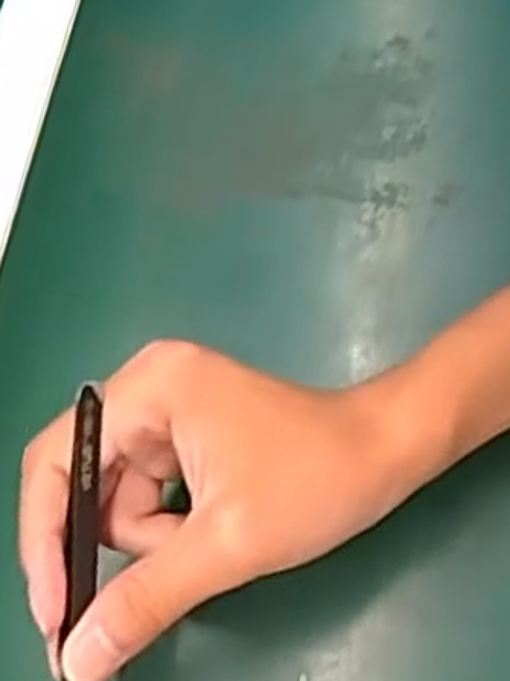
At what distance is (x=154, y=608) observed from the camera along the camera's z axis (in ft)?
1.124

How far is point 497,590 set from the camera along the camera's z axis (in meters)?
0.412

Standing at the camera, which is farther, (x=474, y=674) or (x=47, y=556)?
(x=474, y=674)

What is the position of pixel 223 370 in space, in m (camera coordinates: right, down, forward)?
(-0.010, 0.009, 0.356)

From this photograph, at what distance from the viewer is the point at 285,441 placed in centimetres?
35.0

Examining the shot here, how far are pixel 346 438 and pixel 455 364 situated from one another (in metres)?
0.047

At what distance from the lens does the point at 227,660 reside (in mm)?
406

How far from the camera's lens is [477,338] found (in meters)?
0.374

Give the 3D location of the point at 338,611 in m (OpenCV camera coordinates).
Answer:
(0.031, 0.097, 0.410)

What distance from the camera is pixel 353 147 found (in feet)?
1.637

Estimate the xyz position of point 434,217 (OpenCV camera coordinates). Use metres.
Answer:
(0.081, -0.055, 0.476)

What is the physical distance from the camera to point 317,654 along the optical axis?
15.97 inches

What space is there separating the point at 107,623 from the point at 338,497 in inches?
3.13

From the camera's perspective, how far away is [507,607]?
41.0cm

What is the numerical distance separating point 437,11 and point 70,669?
0.358 m

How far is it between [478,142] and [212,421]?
223mm

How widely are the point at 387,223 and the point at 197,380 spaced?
0.161m

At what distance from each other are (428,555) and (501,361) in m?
0.086

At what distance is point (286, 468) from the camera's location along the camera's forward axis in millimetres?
346
